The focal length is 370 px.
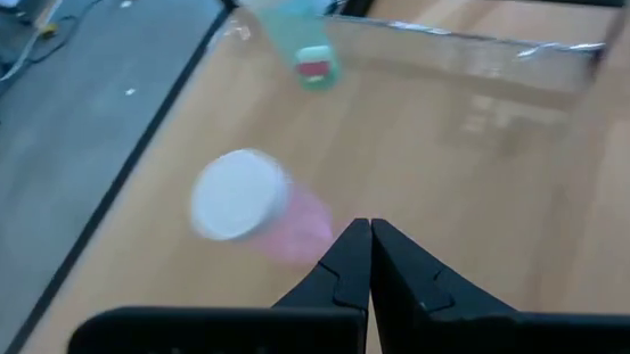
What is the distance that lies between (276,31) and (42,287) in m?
1.86

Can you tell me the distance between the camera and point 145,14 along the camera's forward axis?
214.5cm

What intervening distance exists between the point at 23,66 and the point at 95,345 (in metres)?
3.02

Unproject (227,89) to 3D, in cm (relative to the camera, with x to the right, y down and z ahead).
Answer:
(-4.9, -5.0, 21.1)

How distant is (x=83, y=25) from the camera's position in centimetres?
232.4

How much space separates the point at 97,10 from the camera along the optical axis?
7.697 ft

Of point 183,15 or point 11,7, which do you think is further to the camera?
point 11,7

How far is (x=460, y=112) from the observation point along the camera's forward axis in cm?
15.6

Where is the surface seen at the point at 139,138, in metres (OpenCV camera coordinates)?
(-0.808, -0.180, 1.742)

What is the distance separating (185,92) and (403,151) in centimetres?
13.7

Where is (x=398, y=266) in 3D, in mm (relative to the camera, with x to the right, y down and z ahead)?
(17, 18, 73)

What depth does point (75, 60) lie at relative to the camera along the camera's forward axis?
2.19m

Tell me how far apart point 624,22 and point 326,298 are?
0.38m

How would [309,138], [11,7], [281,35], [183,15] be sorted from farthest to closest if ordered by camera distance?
[11,7] → [183,15] → [309,138] → [281,35]

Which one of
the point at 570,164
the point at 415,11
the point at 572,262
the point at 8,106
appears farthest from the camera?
the point at 8,106

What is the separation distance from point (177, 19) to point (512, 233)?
2223 millimetres

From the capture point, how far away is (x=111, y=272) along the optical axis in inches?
7.43

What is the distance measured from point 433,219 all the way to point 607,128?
222 millimetres

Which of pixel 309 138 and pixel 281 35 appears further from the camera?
pixel 309 138

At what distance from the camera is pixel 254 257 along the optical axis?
165 mm

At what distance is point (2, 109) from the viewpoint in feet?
7.36

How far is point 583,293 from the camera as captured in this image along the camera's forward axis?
0.23 meters

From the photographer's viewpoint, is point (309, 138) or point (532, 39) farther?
point (532, 39)
